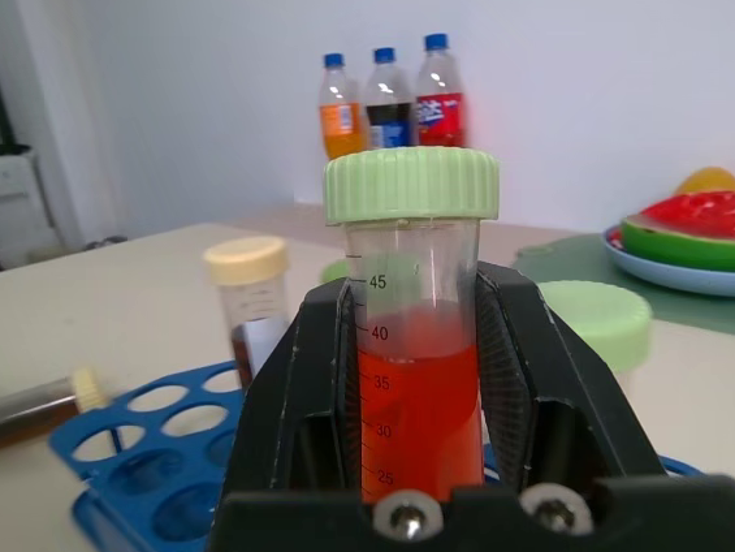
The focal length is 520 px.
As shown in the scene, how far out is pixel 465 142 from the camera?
698 millimetres

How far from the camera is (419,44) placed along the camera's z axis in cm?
70.8

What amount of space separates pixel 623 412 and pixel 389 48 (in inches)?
28.86

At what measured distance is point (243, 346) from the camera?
0.715 feet

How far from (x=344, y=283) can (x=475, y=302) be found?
2.5 centimetres

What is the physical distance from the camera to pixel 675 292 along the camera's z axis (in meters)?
0.425

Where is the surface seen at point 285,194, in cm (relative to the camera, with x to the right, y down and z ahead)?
(-15.8, -15.9, 101.3)

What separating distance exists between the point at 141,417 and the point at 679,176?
0.558 metres

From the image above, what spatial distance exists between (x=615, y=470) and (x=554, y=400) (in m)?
0.011

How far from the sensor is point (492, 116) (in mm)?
670

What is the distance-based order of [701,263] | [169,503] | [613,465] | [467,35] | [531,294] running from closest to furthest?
[613,465] < [531,294] < [169,503] < [701,263] < [467,35]

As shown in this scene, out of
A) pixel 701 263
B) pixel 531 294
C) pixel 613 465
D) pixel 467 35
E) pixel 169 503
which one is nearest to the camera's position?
pixel 613 465

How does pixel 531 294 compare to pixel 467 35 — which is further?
pixel 467 35

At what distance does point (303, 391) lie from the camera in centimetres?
6.9

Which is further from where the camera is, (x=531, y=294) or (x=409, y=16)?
(x=409, y=16)

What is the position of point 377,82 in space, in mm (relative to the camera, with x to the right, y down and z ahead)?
(16, -275, 735)

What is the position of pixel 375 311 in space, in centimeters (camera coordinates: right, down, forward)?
(0.2, 0.7, 9.4)

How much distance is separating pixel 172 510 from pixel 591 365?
0.166m

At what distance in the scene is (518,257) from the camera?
552 mm

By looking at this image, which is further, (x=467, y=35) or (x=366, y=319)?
(x=467, y=35)

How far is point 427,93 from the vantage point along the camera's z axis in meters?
0.681

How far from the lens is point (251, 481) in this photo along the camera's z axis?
0.065 m

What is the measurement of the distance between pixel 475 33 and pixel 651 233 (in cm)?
36.9
